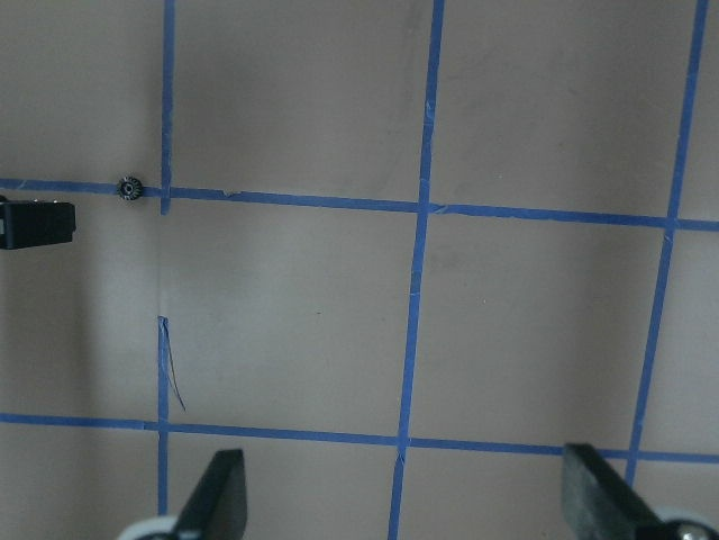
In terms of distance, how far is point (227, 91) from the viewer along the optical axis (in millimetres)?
486

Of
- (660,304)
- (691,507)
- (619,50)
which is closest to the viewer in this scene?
(619,50)

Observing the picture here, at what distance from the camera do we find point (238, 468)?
0.455ft

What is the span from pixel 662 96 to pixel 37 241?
545mm

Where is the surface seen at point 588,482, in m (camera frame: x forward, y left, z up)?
(0.129, -0.056, -0.052)

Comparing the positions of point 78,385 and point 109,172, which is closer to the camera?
point 109,172

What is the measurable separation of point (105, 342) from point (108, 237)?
4.18 inches

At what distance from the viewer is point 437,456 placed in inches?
21.38

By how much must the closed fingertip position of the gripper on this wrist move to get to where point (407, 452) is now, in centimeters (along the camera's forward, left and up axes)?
(38.2, -3.5, -13.2)

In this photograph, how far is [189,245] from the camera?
1.671 feet

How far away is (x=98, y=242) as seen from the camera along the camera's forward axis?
51.0cm

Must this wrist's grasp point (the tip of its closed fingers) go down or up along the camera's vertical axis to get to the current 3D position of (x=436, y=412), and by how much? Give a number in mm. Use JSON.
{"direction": "down", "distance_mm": 88}

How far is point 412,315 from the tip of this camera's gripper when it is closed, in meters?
0.361

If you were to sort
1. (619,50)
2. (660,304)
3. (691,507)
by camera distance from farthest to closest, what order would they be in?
(691,507)
(660,304)
(619,50)

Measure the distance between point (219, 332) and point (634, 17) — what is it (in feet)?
1.605

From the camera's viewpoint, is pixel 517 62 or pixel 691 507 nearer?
pixel 517 62

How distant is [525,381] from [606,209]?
18.6cm

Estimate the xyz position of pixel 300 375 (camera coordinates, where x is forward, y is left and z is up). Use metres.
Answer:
(0.530, 0.062, -0.107)

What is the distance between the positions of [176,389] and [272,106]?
0.977 feet

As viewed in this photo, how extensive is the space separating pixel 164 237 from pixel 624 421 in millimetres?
498

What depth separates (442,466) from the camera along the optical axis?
1.788ft

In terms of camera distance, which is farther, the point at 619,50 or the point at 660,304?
the point at 660,304

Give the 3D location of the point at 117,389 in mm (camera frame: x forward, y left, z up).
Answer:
(534, 250, -122)

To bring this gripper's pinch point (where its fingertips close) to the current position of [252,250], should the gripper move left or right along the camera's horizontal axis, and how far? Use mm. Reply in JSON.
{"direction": "left", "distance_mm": 119}

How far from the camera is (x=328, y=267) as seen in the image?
511 mm

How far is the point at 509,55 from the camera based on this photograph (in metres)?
0.478

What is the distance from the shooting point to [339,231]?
0.506m
